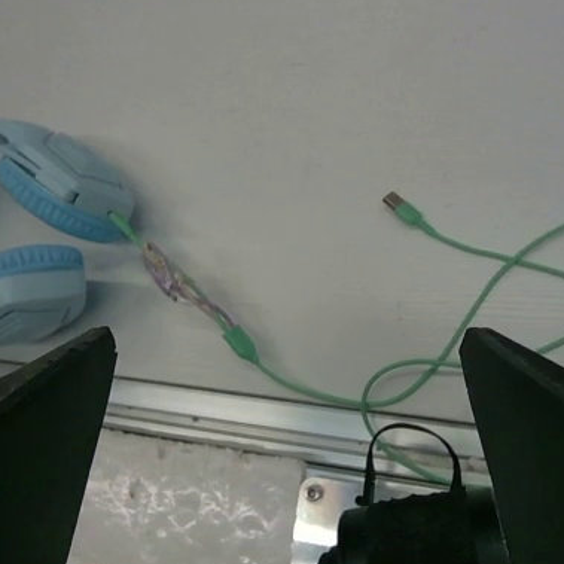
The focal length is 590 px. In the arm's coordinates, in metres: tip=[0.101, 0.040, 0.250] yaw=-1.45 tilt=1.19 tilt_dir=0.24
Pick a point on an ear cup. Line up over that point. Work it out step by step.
Ear cup: pixel (55, 212)
Where the gripper would land: (404, 403)
Offset right in the picture ≈ -0.228 m
Offset up in the picture ≈ 0.135 m
Picture right, in the arm's axes = (cos(yaw), sin(yaw)) = (cos(-1.45), sin(-1.45)) = (0.121, -0.993)
Picture up, in the arm's axes = (-sin(yaw), cos(yaw)) = (0.993, 0.121)
Move = offset right × picture right + offset up × picture up = -0.228 × (0.121, -0.993) + 0.135 × (0.993, 0.121) = (0.106, 0.243) m
New position = tip + move = (0.101, 0.040) + (0.106, 0.243) = (0.207, 0.283) m
Length of the move = √(0.106² + 0.243²) = 0.265 m
Lined up before the move (within 0.02 m)? 0.265 ≥ 0.02, so no
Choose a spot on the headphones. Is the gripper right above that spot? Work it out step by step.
Headphones: pixel (20, 293)
Where the gripper would land: (404, 403)
Offset right in the picture ≈ -0.238 m
Offset up in the picture ≈ 0.072 m
Picture right, in the arm's axes = (cos(yaw), sin(yaw)) = (cos(-1.45), sin(-1.45)) = (0.121, -0.993)
Picture up, in the arm's axes = (-sin(yaw), cos(yaw)) = (0.993, 0.121)
Move = offset right × picture right + offset up × picture up = -0.238 × (0.121, -0.993) + 0.072 × (0.993, 0.121) = (0.043, 0.245) m
New position = tip + move = (0.101, 0.040) + (0.043, 0.245) = (0.144, 0.285) m
Length of the move = √(0.043² + 0.245²) = 0.249 m
Lined up (within 0.02 m)? 0.249 ≥ 0.02, so no
